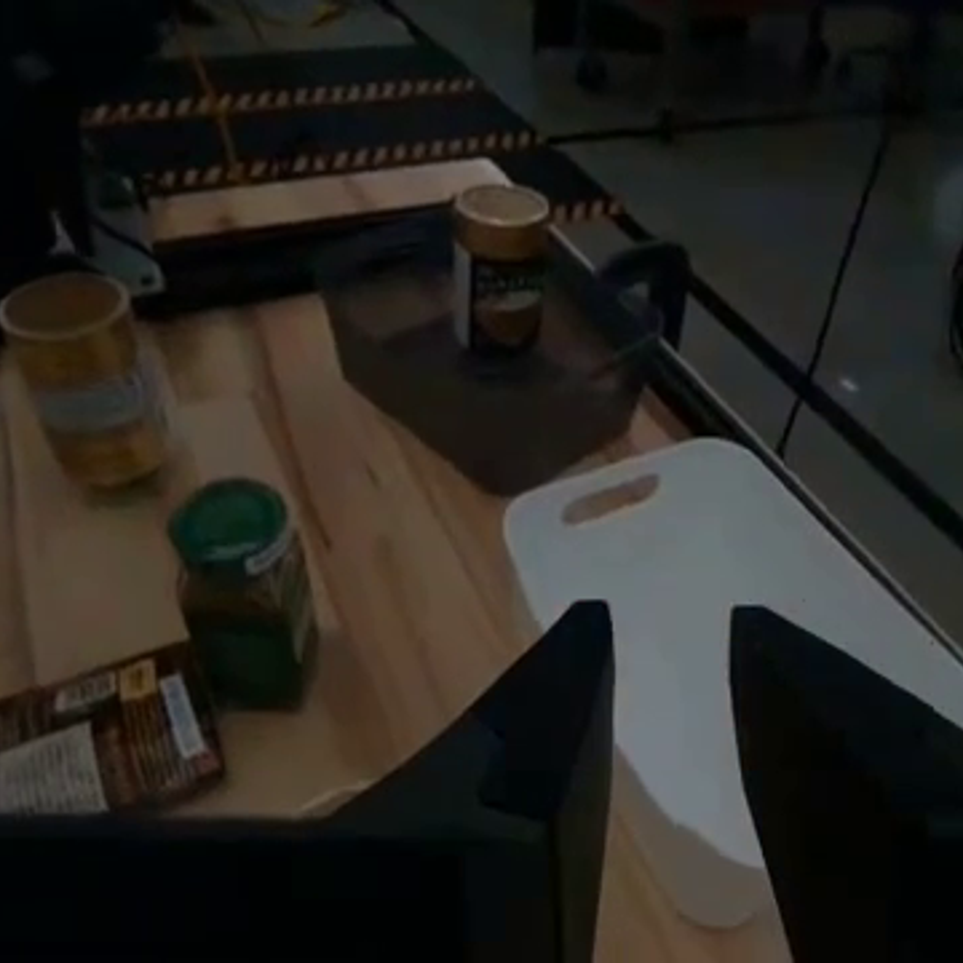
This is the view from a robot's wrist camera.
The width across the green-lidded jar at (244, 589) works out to 5.0 centimeters.
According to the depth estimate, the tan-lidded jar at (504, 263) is 53.5 centimeters from the camera.
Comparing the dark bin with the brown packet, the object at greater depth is the dark bin.
